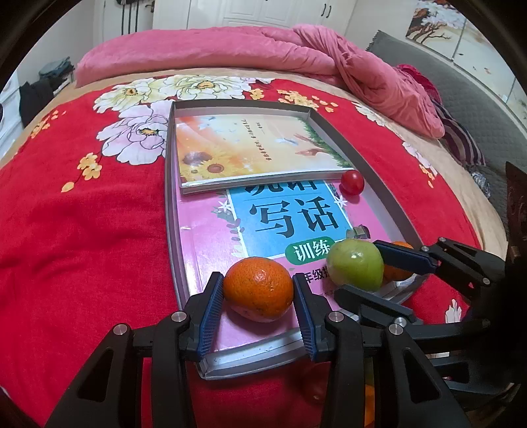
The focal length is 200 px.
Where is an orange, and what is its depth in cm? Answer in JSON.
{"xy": [258, 289], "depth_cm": 10.3}
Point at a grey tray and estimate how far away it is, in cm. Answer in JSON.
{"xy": [171, 210], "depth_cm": 13.6}
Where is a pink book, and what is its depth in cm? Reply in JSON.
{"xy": [204, 250], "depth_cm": 14.8}
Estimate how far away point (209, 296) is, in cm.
9.3
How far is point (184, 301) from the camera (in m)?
0.105
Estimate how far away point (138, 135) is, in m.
0.203
